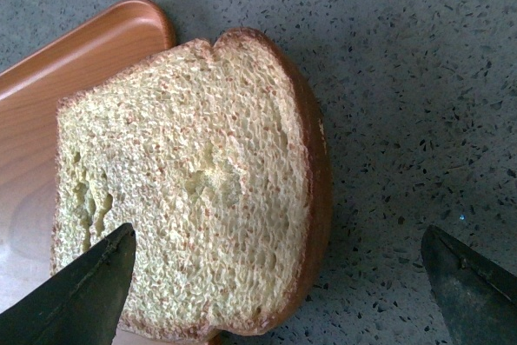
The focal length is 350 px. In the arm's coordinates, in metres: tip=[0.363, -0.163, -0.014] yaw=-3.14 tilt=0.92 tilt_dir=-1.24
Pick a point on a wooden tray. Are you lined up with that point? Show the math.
Wooden tray: at (13, 105)
Going straight down, the gripper lands at: (283, 236)
Gap right in the image: about -0.207 m
Gap up in the image: about 0.097 m
Image right, in the arm's axes = (cos(yaw), sin(yaw)) = (cos(-3.14), sin(-3.14)) = (-1.000, -0.002)
Image up, in the arm's axes = (-sin(yaw), cos(yaw)) = (0.002, -1.000)
Move = gap right * image right + gap up * image up = -0.207 * (-1.000, -0.002) + 0.097 * (0.002, -1.000) = (0.207, -0.097) m
Goal = tip + move = (0.363, -0.163) + (0.207, -0.097) = (0.570, -0.260) m
Distance to move = sqrt(0.207^2 + (-0.097)^2) = 0.229 m
Lined up (within 0.02 m)? 0.229 >= 0.02, so no
